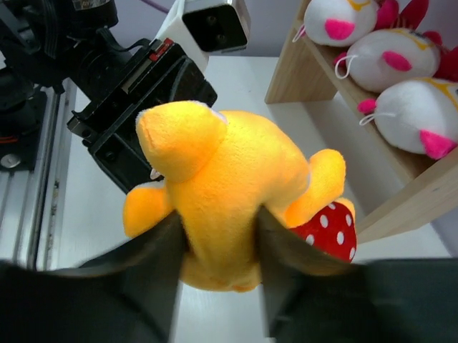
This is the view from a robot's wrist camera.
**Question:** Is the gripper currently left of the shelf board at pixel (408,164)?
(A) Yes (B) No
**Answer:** (A) Yes

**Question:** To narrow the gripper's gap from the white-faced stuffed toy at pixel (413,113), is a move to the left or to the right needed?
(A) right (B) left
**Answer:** (A) right

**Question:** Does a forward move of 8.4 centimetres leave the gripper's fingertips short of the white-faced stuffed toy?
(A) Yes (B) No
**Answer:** (A) Yes

